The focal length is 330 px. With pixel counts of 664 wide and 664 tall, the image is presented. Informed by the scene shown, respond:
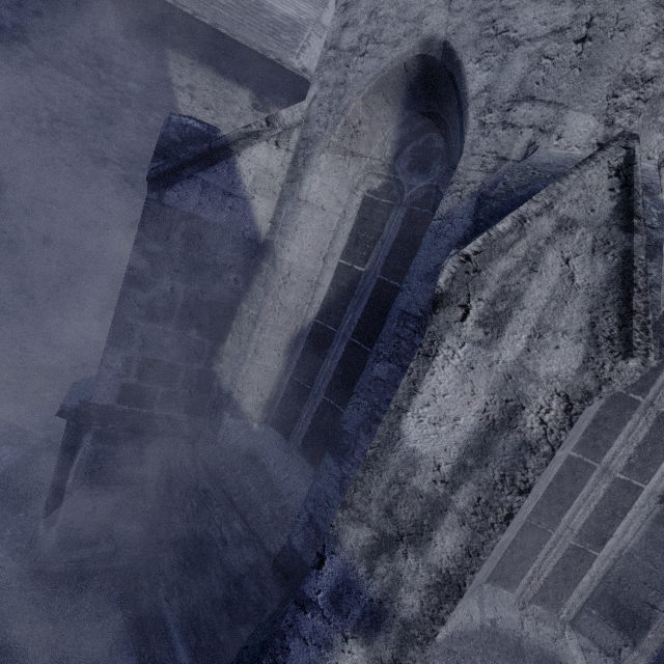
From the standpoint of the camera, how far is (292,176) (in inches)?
128

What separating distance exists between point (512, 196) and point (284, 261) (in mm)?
2199

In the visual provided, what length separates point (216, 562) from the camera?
10.8 ft

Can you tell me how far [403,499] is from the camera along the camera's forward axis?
1.19 m

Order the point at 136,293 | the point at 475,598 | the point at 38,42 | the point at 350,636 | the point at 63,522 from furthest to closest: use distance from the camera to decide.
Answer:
the point at 38,42 → the point at 63,522 → the point at 136,293 → the point at 475,598 → the point at 350,636

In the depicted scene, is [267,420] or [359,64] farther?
[267,420]

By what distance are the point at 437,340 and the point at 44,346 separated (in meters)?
7.91

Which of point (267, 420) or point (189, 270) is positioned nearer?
point (189, 270)

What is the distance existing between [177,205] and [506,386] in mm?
3185

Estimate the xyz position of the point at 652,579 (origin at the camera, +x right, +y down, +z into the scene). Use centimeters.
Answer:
(239, 185, 248)

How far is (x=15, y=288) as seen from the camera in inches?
239

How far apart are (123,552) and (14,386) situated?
4.64 meters

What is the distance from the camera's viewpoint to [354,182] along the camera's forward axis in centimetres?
314

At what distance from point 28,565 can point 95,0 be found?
7.90m

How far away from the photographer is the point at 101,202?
588 centimetres

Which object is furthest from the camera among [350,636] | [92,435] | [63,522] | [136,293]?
[63,522]

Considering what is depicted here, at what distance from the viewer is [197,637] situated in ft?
11.4

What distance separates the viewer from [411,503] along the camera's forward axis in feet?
3.87

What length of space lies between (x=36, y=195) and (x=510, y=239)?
764 cm

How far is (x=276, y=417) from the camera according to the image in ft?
11.7

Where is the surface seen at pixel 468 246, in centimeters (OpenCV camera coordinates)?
(43, -27, 105)

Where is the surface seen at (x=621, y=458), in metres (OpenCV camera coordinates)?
(2.17, 0.94, 2.49)
